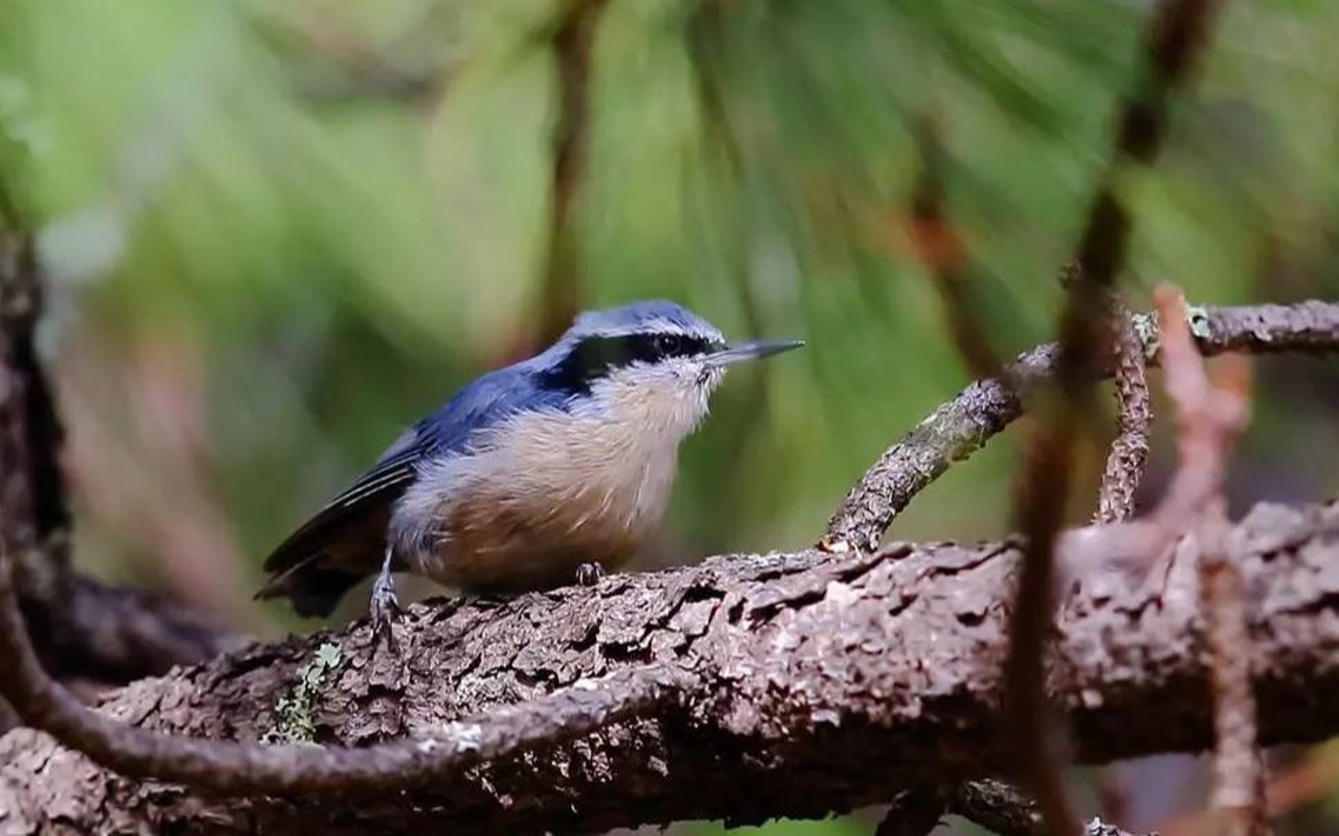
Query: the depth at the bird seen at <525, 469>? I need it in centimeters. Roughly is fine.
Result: 50
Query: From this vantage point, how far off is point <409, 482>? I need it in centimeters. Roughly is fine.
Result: 52
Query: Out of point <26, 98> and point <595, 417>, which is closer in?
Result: point <26, 98>
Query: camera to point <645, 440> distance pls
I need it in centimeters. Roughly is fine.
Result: 52
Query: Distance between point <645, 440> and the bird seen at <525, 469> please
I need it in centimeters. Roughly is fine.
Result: 3
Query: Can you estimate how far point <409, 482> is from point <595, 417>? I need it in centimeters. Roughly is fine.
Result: 4
